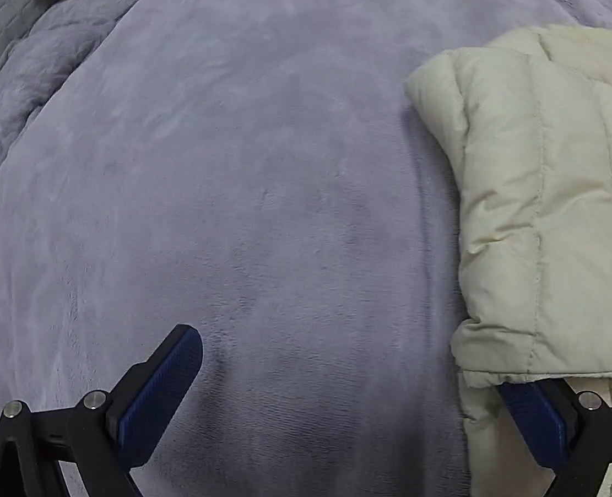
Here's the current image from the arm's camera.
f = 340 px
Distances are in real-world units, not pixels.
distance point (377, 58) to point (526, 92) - 11.8cm.
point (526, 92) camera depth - 11.4cm.
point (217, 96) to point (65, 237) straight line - 15.5cm.
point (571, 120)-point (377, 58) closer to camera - Point (571, 120).
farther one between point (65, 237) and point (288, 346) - Point (65, 237).
